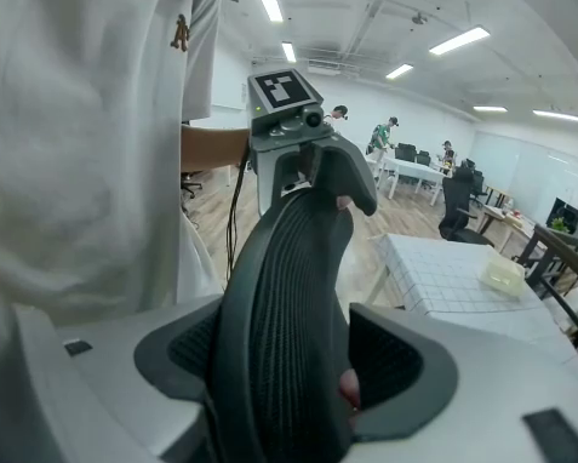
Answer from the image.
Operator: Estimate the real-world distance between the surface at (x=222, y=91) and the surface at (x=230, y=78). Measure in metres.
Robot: 0.60
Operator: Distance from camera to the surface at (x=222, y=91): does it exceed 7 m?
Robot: nope
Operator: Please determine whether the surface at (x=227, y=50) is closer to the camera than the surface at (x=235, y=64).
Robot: yep
